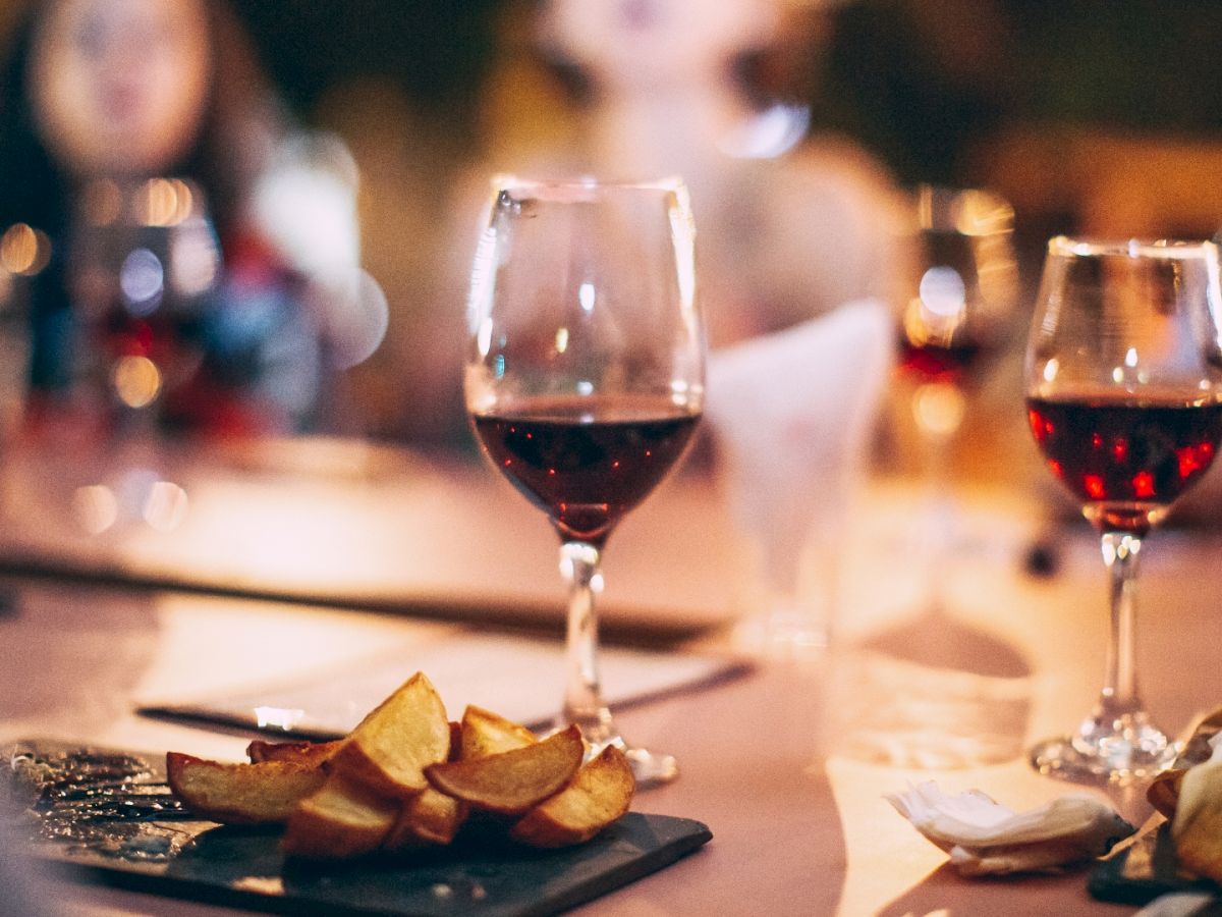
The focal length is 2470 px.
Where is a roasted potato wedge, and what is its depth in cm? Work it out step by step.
Position in the image: (240, 788)
Endpoints: (167, 781), (314, 791)
Size in the image = √((314 − 167)² + (791 − 781)²) = 147 px
Real size ≈ 4.5 cm
Depth = focal length × real size / size in the image = 2470 × 4.5 / 147 = 75.6 cm
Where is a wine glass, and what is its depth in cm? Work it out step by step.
Position in the image: (587, 381)
Endpoints: (581, 181), (597, 748)
Size in the image = √((597 − 581)² + (748 − 181)²) = 567 px
Real size ≈ 20.3 cm
Depth = focal length × real size / size in the image = 2470 × 20.3 / 567 = 88.4 cm
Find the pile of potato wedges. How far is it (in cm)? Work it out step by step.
Position in the image: (411, 783)
Endpoints: (170, 787), (631, 778)
Size in the image = √((631 − 170)² + (787 − 778)²) = 461 px
Real size ≈ 13.8 cm
Depth = focal length × real size / size in the image = 2470 × 13.8 / 461 = 73.9 cm
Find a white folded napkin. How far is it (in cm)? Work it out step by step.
Position in the image: (798, 427)
Endpoints: (766, 586), (835, 310)
Size in the image = √((835 − 766)² + (586 − 310)²) = 284 px
Real size ≈ 13.5 cm
Depth = focal length × real size / size in the image = 2470 × 13.5 / 284 = 117.4 cm
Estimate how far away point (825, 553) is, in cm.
119.4
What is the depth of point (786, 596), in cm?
115.4
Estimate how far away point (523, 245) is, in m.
0.878
